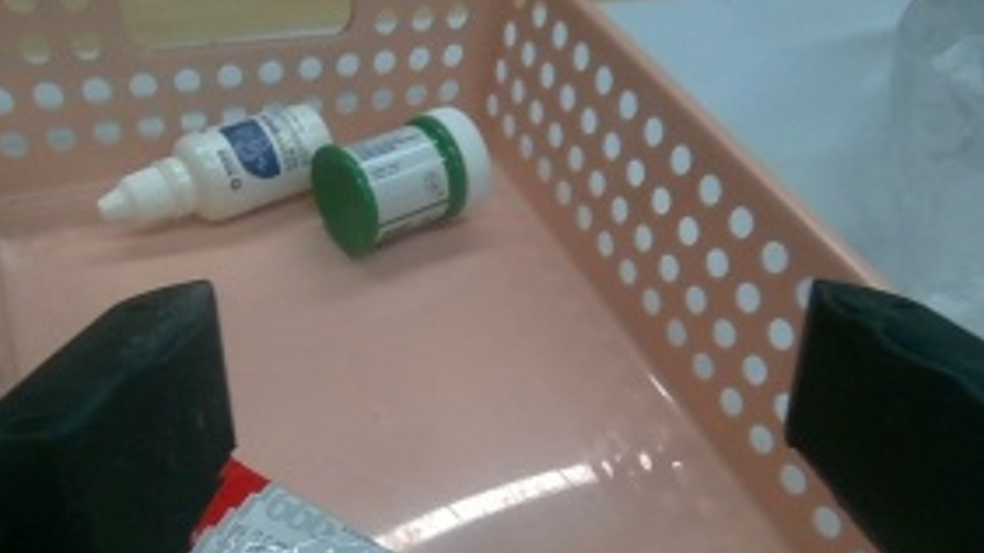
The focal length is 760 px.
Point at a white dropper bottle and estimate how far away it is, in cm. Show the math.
Pixel: (239, 166)
Opposite edges: (99, 209), (330, 139)
Apparent size = √((330 − 99)² + (209 − 139)²) = 241 px
Physical size ≈ 8.3 cm
Depth = focal length × physical size ÷ apparent size = 760 × 8.3 ÷ 241 = 26.2 cm
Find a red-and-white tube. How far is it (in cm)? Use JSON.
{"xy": [274, 551], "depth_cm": 19.6}
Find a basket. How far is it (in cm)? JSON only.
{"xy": [513, 383], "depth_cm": 25.3}
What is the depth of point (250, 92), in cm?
28.2
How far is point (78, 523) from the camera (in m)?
0.07
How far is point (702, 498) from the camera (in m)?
0.24
